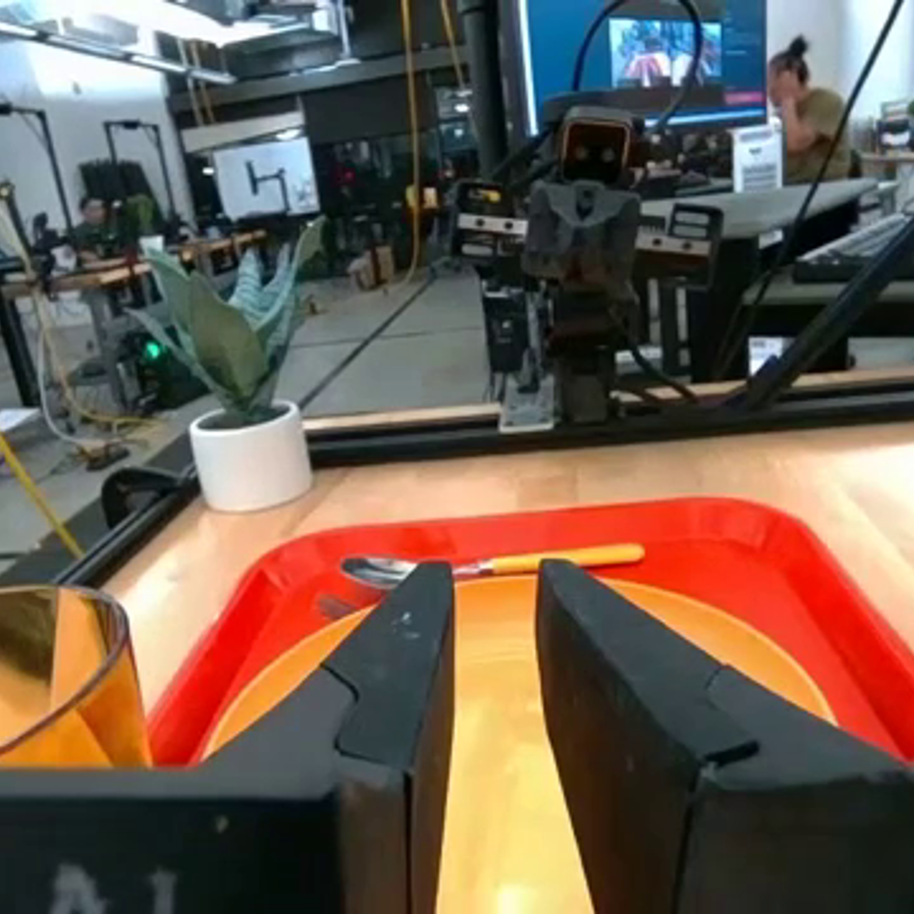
Q1. What is the current distance between the fingertips and the handle at (620,554)? A rough figure will do.
A1. around 430 mm

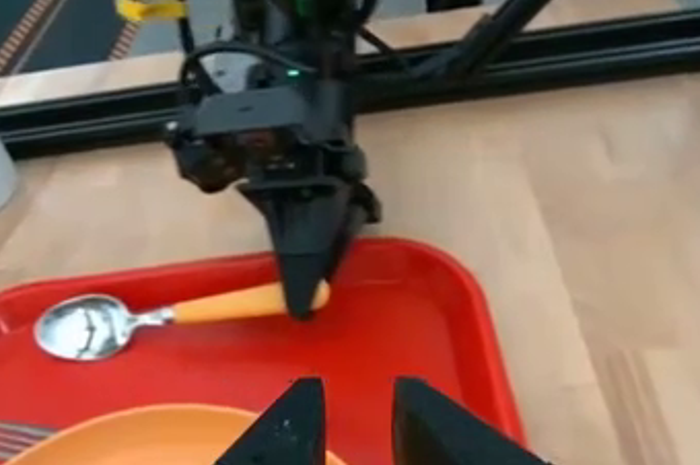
Q2. What is the current distance between the fingertips and the tray at (404,324)? A rough figure will do.
A2. around 299 mm

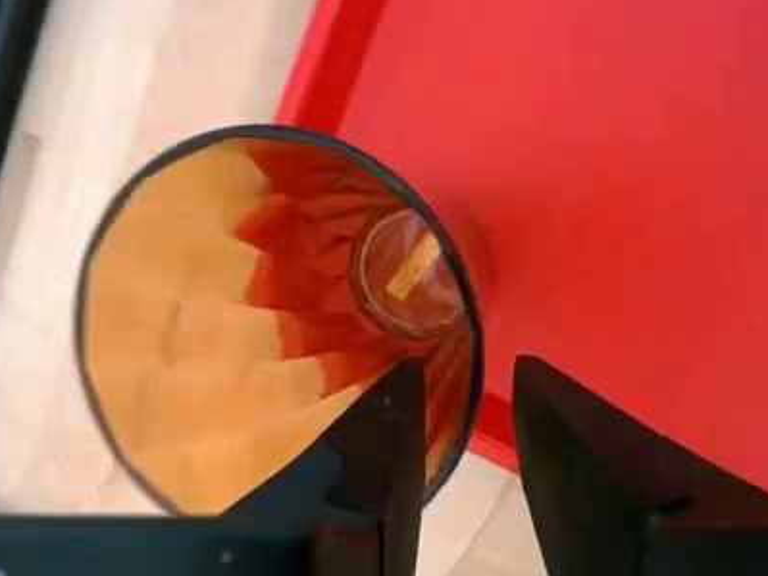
Q3. What is the current distance between the fingertips and the tray at (705,110)? A rough figure will do.
A3. around 194 mm

